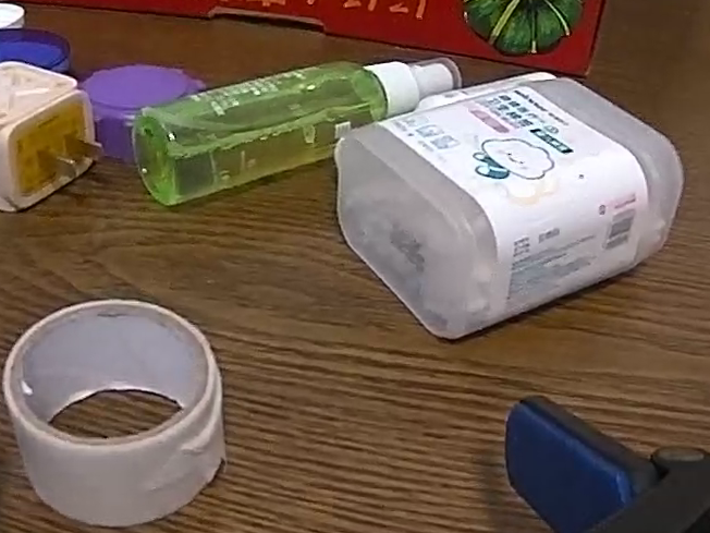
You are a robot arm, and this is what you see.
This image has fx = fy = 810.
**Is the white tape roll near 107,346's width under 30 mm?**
no

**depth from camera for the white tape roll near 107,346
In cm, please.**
17.9

